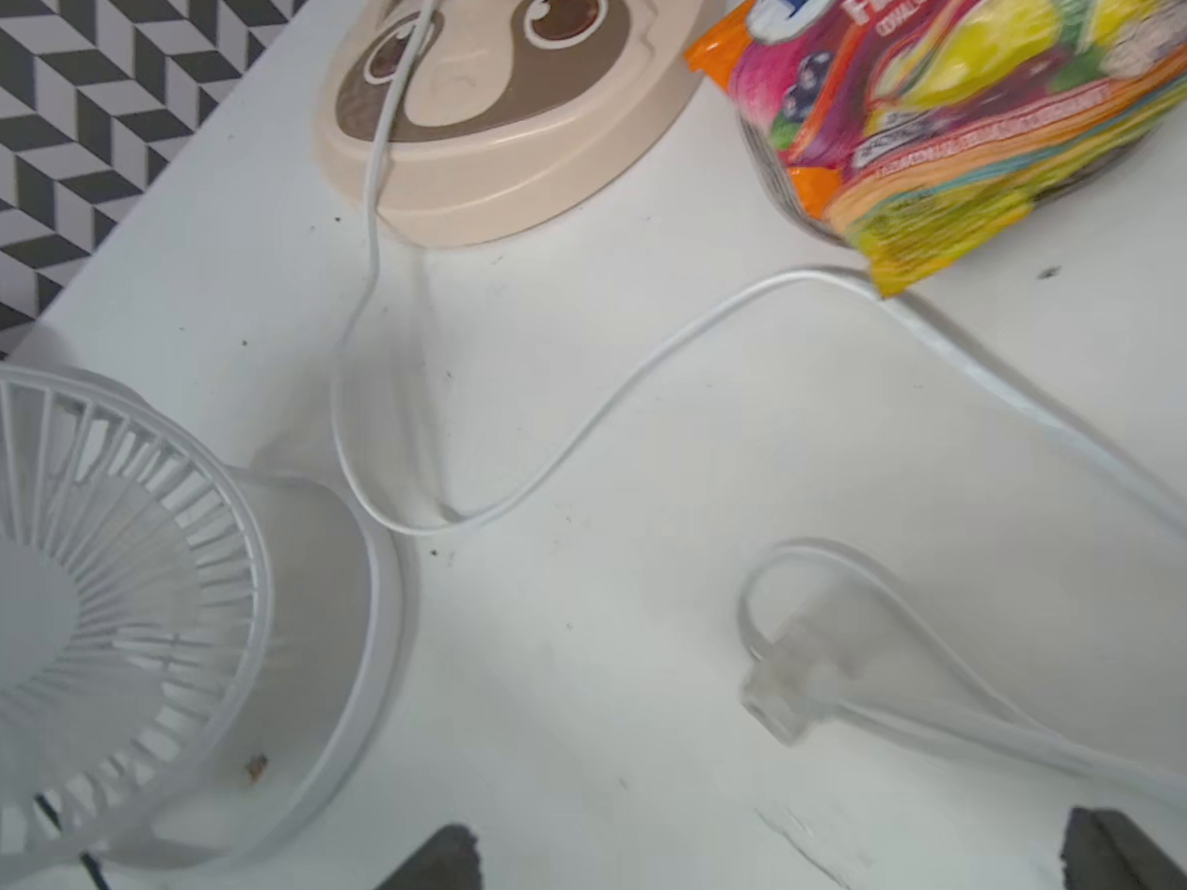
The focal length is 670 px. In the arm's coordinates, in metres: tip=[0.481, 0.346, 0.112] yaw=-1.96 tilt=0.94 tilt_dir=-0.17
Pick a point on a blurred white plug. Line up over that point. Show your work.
Blurred white plug: pixel (786, 673)
Spot straight below the gripper: (820, 814)
Error right in the image ≈ -0.008 m
Error up in the image ≈ 0.035 m
Image right, in the arm's axes = (cos(yaw), sin(yaw)) = (cos(-1.96), sin(-1.96)) = (-0.379, -0.925)
Image up, in the arm's axes = (-sin(yaw), cos(yaw)) = (0.925, -0.379)
Move = error right × image right + error up × image up = -0.008 × (-0.379, -0.925) + 0.035 × (0.925, -0.379) = (0.035, -0.006) m
Goal = tip + move = (0.481, 0.346) + (0.035, -0.006) = (0.516, 0.340) m
Distance to move = √(0.035² + (-0.006)²) = 0.036 m
Lined up already (within 0.02 m)? 0.036 ≥ 0.02, so no
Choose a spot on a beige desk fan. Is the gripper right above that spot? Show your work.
Beige desk fan: pixel (507, 74)
Spot straight below the gripper: (820, 814)
Error right in the image ≈ -0.120 m
Error up in the image ≈ 0.279 m
Image right, in the arm's axes = (cos(yaw), sin(yaw)) = (cos(-1.96), sin(-1.96)) = (-0.379, -0.925)
Image up, in the arm's axes = (-sin(yaw), cos(yaw)) = (0.925, -0.379)
Move = error right × image right + error up × image up = -0.120 × (-0.379, -0.925) + 0.279 × (0.925, -0.379) = (0.304, 0.005) m
Goal = tip + move = (0.481, 0.346) + (0.304, 0.005) = (0.785, 0.351) m
Distance to move = √(0.304² + 0.005²) = 0.304 m
Lined up (within 0.02 m)? 0.304 ≥ 0.02, so no
